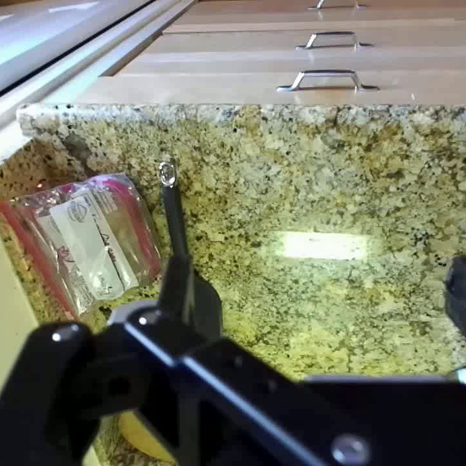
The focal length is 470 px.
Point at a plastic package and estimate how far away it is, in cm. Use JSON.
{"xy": [80, 222], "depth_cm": 58.5}
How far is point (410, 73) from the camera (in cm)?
64.6
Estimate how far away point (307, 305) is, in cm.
69.6
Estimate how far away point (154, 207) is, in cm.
64.1
